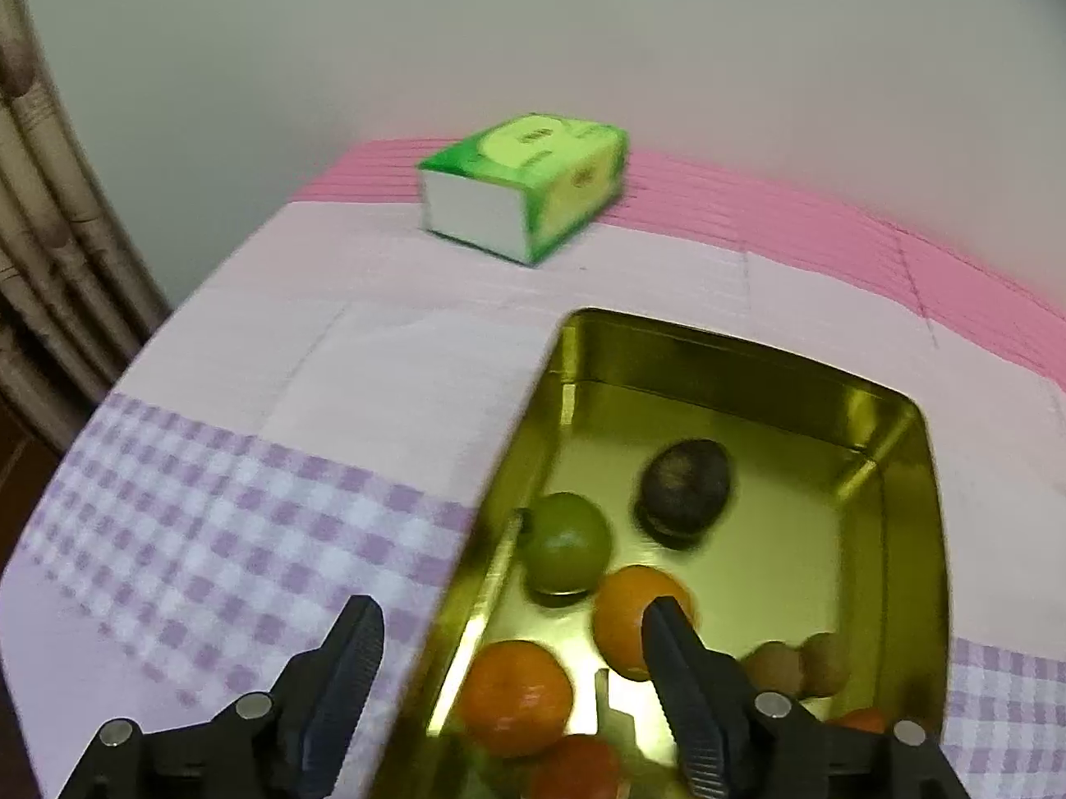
depth reading for the green tissue box:
27.1 centimeters
range to the gold tray:
19.9 centimeters
the green fruit @ [563, 545] physical width:
3.4 centimeters
